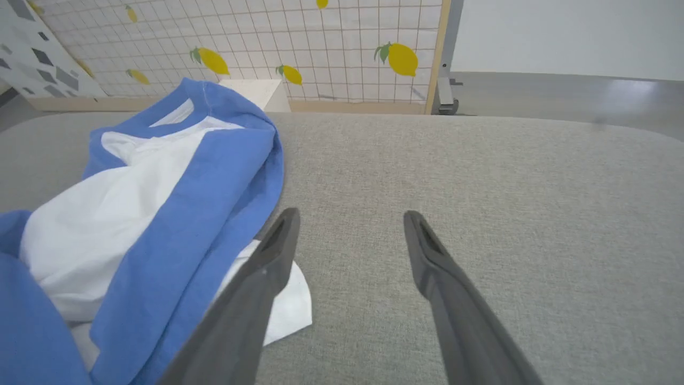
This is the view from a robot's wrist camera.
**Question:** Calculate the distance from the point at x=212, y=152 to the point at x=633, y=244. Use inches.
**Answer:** 13.1

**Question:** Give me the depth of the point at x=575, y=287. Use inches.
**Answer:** 6.6

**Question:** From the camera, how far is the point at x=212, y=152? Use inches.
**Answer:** 8.4

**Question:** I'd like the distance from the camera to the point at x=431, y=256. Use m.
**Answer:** 0.085

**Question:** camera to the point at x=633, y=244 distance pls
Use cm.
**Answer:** 18.7

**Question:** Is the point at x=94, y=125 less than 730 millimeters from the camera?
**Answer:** yes

